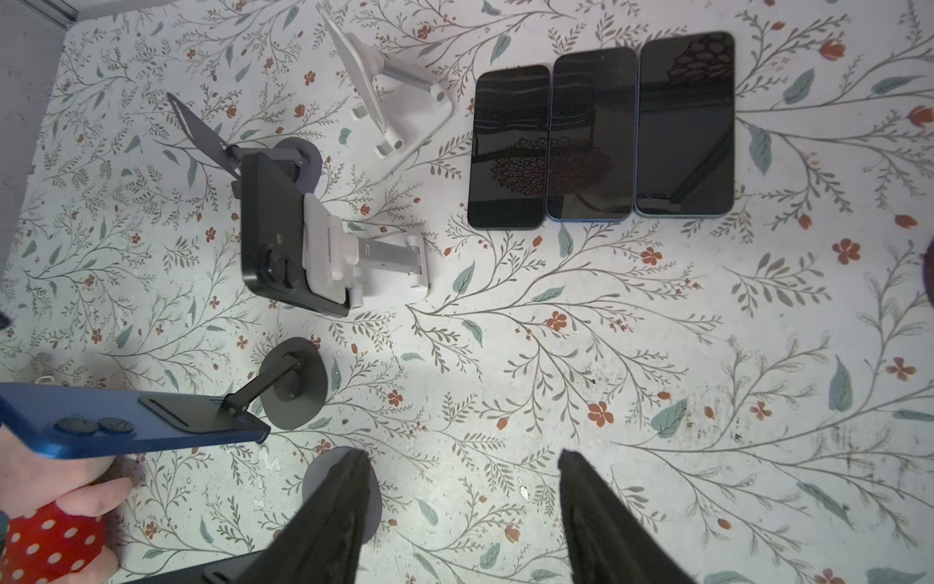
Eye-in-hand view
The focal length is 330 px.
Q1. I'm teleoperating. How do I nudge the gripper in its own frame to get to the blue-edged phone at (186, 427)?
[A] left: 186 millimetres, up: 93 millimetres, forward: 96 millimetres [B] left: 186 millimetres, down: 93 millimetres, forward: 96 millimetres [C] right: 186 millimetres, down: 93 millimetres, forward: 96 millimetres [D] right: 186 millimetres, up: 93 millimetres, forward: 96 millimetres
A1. [B] left: 186 millimetres, down: 93 millimetres, forward: 96 millimetres

